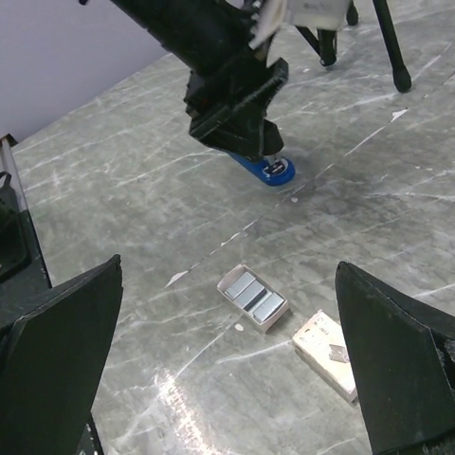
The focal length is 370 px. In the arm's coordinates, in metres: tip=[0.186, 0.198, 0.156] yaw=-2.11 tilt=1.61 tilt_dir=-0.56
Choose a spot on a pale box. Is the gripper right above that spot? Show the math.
Pale box: pixel (328, 354)
Spot straight below the gripper: (304, 394)
Error right in the image ≈ 0.021 m
Error up in the image ≈ 0.019 m
Image right, in the arm's axes = (cos(yaw), sin(yaw)) = (cos(-2.11), sin(-2.11)) = (-0.513, -0.858)
Image up, in the arm's axes = (-sin(yaw), cos(yaw)) = (0.858, -0.513)
Move = error right × image right + error up × image up = 0.021 × (-0.513, -0.858) + 0.019 × (0.858, -0.513) = (0.006, -0.028) m
Target = tip + move = (0.186, 0.198) + (0.006, -0.028) = (0.192, 0.170) m
Distance to move = √(0.006² + (-0.028)²) = 0.029 m
Lined up (within 0.02 m)? 0.029 ≥ 0.02, so no
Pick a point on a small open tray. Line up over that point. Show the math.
Small open tray: pixel (253, 297)
Spot straight below the gripper: (304, 394)
Error right in the image ≈ -0.031 m
Error up in the image ≈ 0.075 m
Image right, in the arm's axes = (cos(yaw), sin(yaw)) = (cos(-2.11), sin(-2.11)) = (-0.513, -0.858)
Image up, in the arm's axes = (-sin(yaw), cos(yaw)) = (0.858, -0.513)
Move = error right × image right + error up × image up = -0.031 × (-0.513, -0.858) + 0.075 × (0.858, -0.513) = (0.080, -0.012) m
Target = tip + move = (0.186, 0.198) + (0.080, -0.012) = (0.266, 0.186) m
Distance to move = √(0.080² + (-0.012)²) = 0.081 m
Already lined up (within 0.02 m)? 0.081 ≥ 0.02, so no
